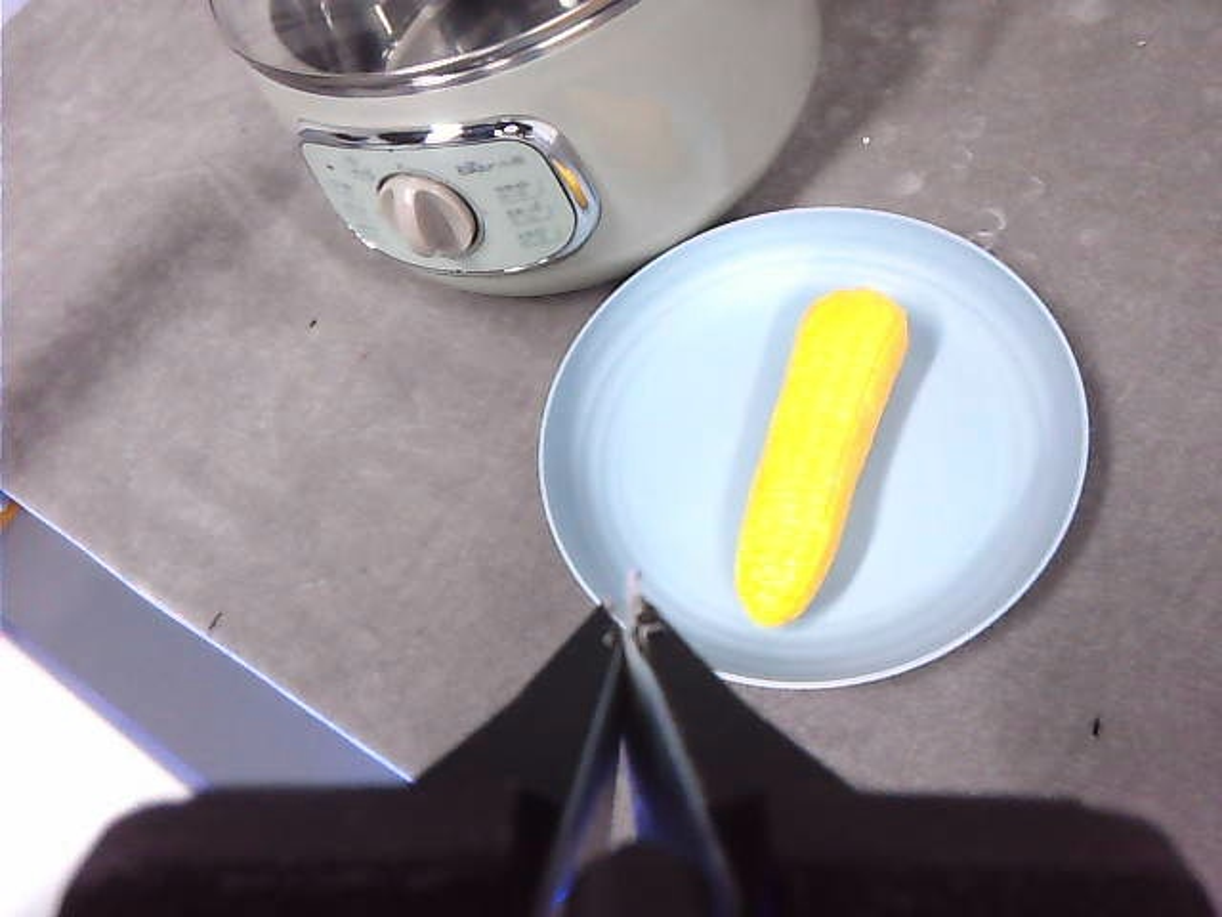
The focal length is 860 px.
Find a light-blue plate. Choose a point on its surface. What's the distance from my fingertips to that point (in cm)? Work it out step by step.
Where the fingertips would meet: at (625, 621), depth ≈ 13.4 cm
Light-blue plate: at (663, 390), depth ≈ 36.7 cm
Ahead = object depth − fingertip depth = 36.7 − 13.4 = 23.3 cm
Right of the fingertips ≈ 1.6 cm
Down from the fingertips ≈ -5.4 cm
Total distance = √(ahead² + right² + down²) = √(23.3² + 1.6² + (-5.4)²) = 24.0 cm
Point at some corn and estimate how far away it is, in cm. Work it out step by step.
Pixel: (850, 342)
Edge pixels: (758, 621), (868, 291)
Span in pixels = √((868 − 758)² + (621 − 291)²) = 348 px
Physical span ≈ 12.9 cm
Depth = focal length × physical span ÷ span in pixels = 860 × 12.9 ÷ 348 = 31.9 cm
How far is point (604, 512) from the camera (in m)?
0.34
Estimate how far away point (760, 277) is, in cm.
37.3
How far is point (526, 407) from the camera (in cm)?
38.9
